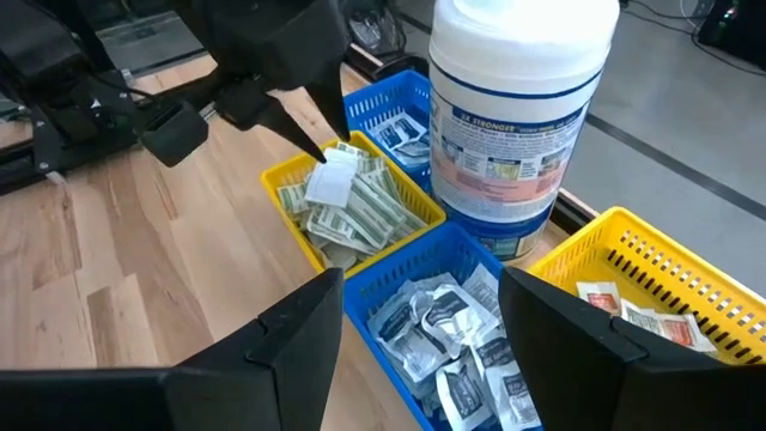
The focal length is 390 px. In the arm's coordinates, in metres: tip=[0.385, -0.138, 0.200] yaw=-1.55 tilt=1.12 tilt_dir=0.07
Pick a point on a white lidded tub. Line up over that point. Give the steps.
White lidded tub: at (515, 108)
Going straight down, the gripper lands: below the image
Gap right in the image ≈ 0.057 m
Gap up in the image ≈ 0.134 m
Image right, in the arm's axes = (cos(yaw), sin(yaw)) = (cos(-1.55), sin(-1.55)) = (0.021, -1.000)
Image up, in the arm's axes = (-sin(yaw), cos(yaw)) = (1.000, 0.021)
Move = gap right × image right + gap up × image up = 0.057 × (0.021, -1.000) + 0.134 × (1.000, 0.021) = (0.135, -0.054) m
New position = tip + move = (0.385, -0.138) + (0.135, -0.054) = (0.520, -0.192) m
Length of the move = √(0.135² + (-0.054)²) = 0.145 m
Lined up already (within 0.02 m)? 0.145 ≥ 0.02, so no
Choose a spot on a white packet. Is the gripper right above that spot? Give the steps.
White packet: at (330, 186)
Going straight down, the gripper lands: below the image
Gap right in the image ≈ -0.077 m
Gap up in the image ≈ 0.189 m
Image right, in the arm's axes = (cos(yaw), sin(yaw)) = (cos(-1.55), sin(-1.55)) = (0.021, -1.000)
Image up, in the arm's axes = (-sin(yaw), cos(yaw)) = (1.000, 0.021)
Move = gap right × image right + gap up × image up = -0.077 × (0.021, -1.000) + 0.189 × (1.000, 0.021) = (0.187, 0.081) m
New position = tip + move = (0.385, -0.138) + (0.187, 0.081) = (0.572, -0.057) m
Length of the move = √(0.187² + 0.081²) = 0.204 m
Lined up (within 0.02 m)? 0.204 ≥ 0.02, so no
